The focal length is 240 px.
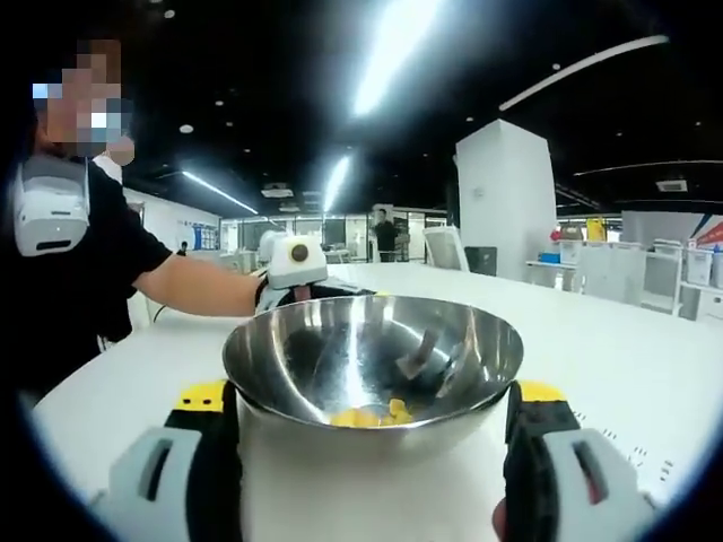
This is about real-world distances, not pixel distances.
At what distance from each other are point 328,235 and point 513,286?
557.5 cm

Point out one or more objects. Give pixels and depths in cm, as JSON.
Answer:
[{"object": "pillar", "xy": [505, 194], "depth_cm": 243.3}]

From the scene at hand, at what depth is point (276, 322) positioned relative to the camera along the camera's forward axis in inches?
7.27

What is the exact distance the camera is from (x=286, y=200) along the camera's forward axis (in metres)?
5.86

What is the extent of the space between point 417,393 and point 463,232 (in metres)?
3.43

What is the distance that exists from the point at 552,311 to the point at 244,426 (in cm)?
58.9

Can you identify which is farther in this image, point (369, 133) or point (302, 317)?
point (369, 133)

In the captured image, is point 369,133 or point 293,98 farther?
point 369,133

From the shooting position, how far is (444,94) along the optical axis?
220.4 centimetres

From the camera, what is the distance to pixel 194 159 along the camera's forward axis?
3.28 meters

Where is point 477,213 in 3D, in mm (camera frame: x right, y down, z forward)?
(1426, -794, 2974)

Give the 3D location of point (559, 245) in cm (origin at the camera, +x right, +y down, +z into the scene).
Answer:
(202.7, -28.7, 199.6)

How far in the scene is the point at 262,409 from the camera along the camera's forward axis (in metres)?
0.08

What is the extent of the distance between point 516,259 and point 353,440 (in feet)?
9.46

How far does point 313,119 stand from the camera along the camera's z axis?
2814 mm

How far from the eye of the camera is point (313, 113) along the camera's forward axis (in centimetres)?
266.4

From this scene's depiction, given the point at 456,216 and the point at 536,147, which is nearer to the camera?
the point at 536,147

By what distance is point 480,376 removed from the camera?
148 mm
